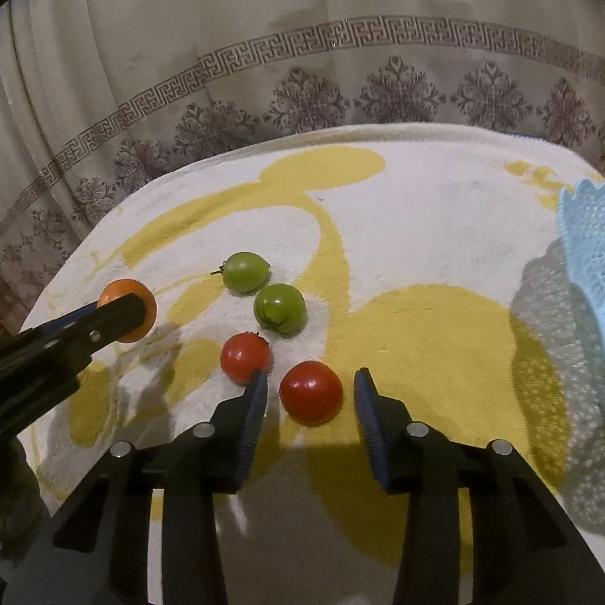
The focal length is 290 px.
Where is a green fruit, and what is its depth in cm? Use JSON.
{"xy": [278, 303], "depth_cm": 15.3}
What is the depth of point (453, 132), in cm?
27.2
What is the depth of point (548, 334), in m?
0.115
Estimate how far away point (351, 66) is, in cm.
31.1
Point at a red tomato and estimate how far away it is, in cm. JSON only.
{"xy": [310, 387], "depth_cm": 11.9}
